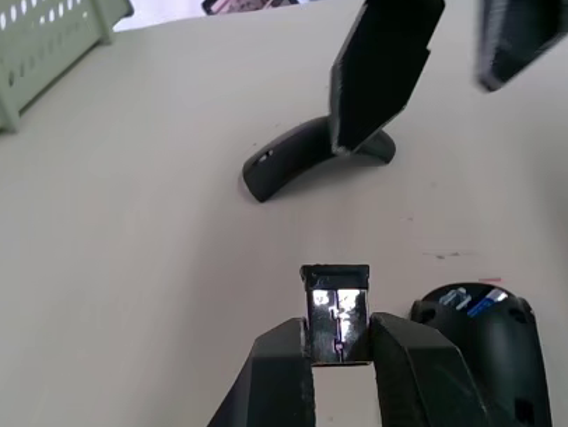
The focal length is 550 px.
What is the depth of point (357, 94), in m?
0.177
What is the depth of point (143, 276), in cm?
34.8
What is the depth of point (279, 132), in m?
0.434
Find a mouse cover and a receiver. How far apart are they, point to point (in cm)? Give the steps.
Mouse cover: at (309, 156), depth ≈ 37.6 cm
Receiver: at (337, 310), depth ≈ 9.8 cm
Difference across the image ≈ 9.2 cm
Depth difference = 37.6 - 9.8 = 27.8 cm
Distance = √(difference across the image² + depth difference²) = √(9.2² + 27.8²) = 29.3 cm
